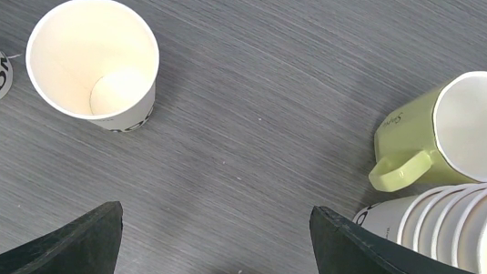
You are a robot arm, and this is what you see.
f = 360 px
**Is the gripper more to the left than the yellow-green mug located at x=460, y=130 is?**
yes

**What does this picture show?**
Two dark gripper fingers reach over a gray wood-grain surface holding an upright white cup, a light green mug on its side, a stack of white cups lying on its side, and part of another white item at the left edge.

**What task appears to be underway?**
The gripper seems to be handling or arranging cups, possibly to stack them.

**how far till the fingertips are even with the yellow-green mug located at x=460, y=130**
15.5 cm

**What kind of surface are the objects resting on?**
They are on a flat, dark gray surface with a wood-grain pattern.

